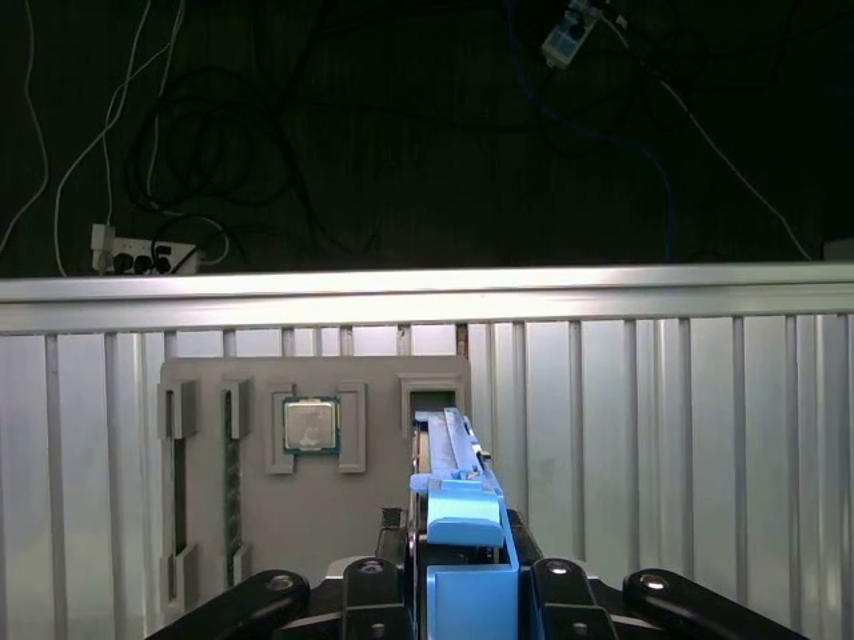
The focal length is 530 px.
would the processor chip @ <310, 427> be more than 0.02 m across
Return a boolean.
true

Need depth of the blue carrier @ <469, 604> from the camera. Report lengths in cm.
Close to 11 cm.

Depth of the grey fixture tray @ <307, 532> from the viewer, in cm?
It's 35 cm away.

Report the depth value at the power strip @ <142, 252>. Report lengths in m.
Approximately 1.16 m.

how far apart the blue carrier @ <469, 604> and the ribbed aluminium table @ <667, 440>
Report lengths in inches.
Around 12 in, point to point.

